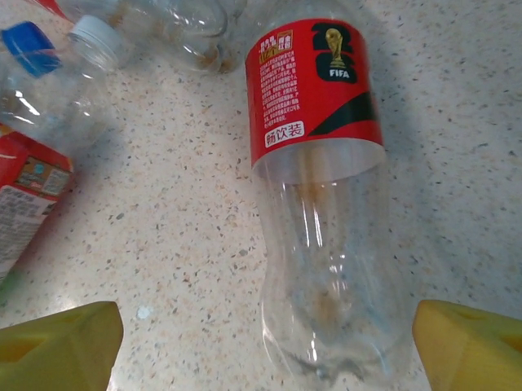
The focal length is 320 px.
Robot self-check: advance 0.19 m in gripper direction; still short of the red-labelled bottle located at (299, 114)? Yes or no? no
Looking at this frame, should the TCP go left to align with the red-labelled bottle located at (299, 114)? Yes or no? no
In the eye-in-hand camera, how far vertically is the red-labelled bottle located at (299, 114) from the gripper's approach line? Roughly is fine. Offset is 0.04 m up.
